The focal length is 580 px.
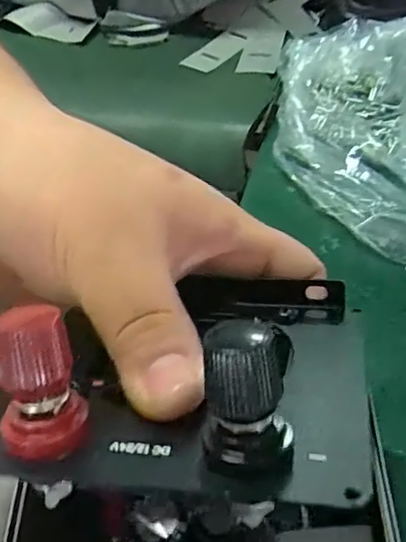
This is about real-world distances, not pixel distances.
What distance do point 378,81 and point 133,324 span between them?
26.0 centimetres

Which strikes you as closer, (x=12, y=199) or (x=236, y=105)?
(x=12, y=199)

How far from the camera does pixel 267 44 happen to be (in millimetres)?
372

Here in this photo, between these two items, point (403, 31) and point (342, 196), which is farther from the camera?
point (403, 31)

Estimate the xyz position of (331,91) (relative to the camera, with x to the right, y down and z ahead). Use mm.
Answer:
(77, -107, 340)

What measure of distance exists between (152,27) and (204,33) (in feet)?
0.121

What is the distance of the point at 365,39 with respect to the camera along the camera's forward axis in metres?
0.339

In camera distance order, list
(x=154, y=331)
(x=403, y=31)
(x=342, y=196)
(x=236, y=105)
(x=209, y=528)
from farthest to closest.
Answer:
(x=236, y=105)
(x=403, y=31)
(x=342, y=196)
(x=209, y=528)
(x=154, y=331)

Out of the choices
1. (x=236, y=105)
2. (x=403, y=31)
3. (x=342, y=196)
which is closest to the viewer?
(x=342, y=196)

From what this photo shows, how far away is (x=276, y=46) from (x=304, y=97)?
5.5 centimetres

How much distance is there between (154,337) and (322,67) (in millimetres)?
256

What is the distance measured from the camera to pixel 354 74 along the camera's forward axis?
342mm

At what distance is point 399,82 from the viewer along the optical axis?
0.323 m

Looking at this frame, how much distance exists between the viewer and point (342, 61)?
0.344 meters

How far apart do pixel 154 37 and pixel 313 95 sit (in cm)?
13.3

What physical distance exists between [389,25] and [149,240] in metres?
0.246

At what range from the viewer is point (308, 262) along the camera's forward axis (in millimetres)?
201

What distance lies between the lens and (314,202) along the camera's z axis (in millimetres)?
294

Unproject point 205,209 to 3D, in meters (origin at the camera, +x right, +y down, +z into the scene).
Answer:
(0.001, -0.020, 0.188)

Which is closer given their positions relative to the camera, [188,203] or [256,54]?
[188,203]

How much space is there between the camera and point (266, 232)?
0.198 meters

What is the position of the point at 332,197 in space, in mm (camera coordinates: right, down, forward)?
(65, -37, 286)

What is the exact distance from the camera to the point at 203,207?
187 millimetres
